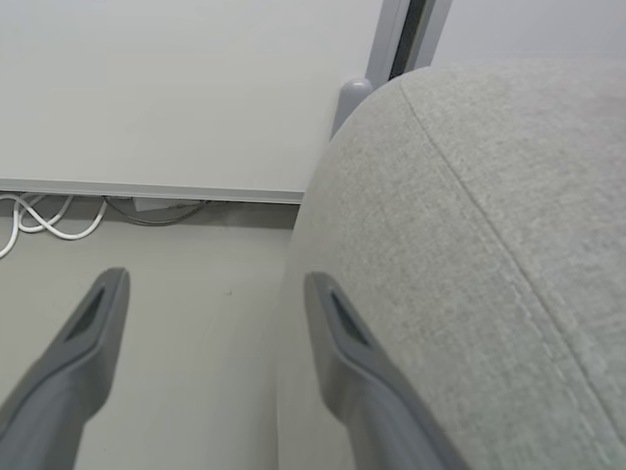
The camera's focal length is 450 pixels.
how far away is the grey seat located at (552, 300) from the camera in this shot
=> 13.1 cm.
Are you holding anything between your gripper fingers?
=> No, nothing is held.
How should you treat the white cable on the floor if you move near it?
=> Gently, without snagging or pulling it.
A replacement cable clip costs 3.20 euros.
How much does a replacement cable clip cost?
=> A replacement cable clip costs 3.20 euros.
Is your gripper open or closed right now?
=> Your gripper is open, with its two fingers spread apart.
